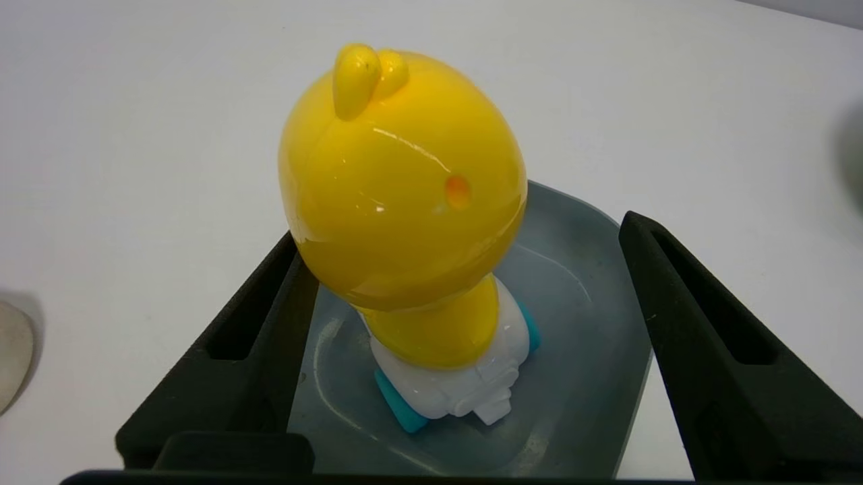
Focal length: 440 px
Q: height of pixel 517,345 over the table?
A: 1.3 inches
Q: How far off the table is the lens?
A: 6.9 inches
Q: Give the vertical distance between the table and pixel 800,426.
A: 4.2 inches
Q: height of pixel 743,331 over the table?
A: 3.7 inches
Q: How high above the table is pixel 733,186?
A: 0.0 inches
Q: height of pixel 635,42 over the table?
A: 0.0 inches
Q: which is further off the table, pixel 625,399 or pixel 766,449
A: pixel 766,449
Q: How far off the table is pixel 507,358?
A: 1.3 inches
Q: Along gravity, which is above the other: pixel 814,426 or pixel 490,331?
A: pixel 814,426
